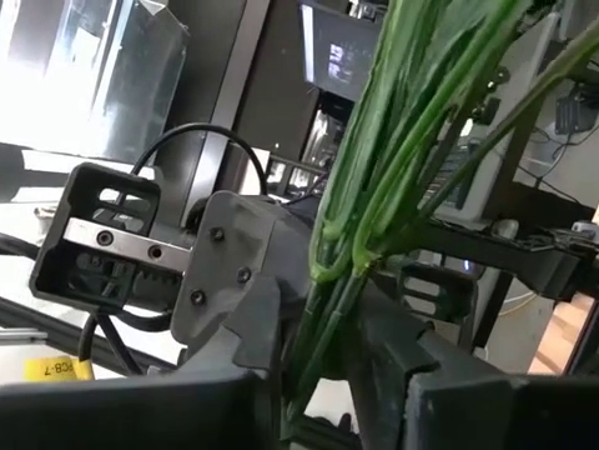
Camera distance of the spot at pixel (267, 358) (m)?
Around 0.063 m.
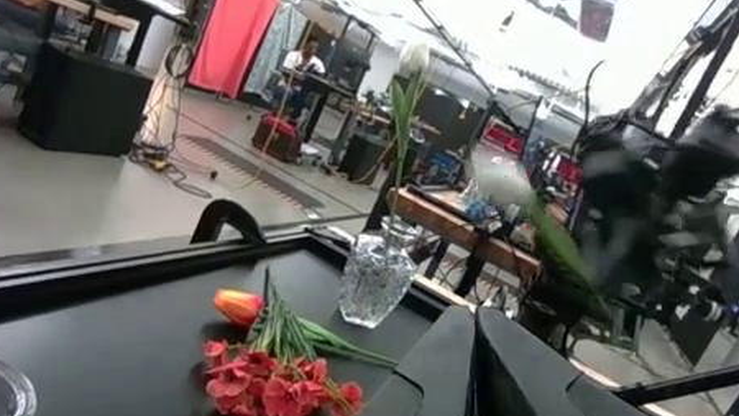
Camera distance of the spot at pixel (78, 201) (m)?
Around 2.806 m.
